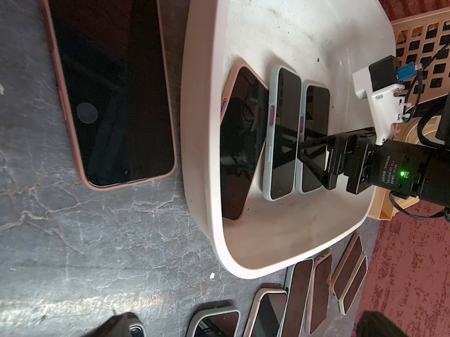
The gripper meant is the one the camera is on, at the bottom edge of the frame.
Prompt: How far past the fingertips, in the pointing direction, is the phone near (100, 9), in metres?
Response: Approximately 0.131 m.

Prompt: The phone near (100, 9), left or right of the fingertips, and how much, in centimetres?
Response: Estimate: 9.7 cm left.

